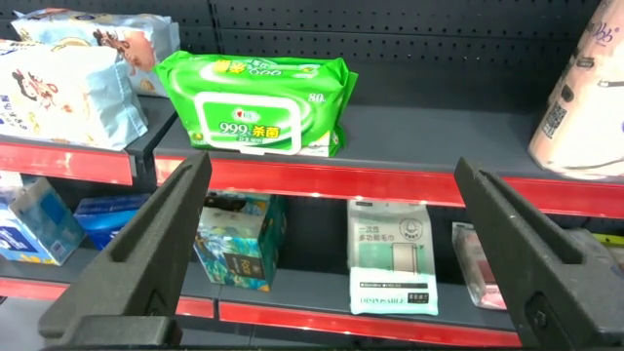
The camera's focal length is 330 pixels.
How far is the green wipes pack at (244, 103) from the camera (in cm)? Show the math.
Actual size ≈ 18.4 cm
Opposite edges: (171, 100), (343, 108)
Apparent size = sqrt((343 - 171)^2 + (108 - 100)^2) = 172 px
Depth = focal length * actual size / apparent size = 330 * 18.4 / 172 = 35.3 cm
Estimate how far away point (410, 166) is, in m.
0.379
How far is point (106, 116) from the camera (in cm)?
36.9
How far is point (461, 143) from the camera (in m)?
0.414
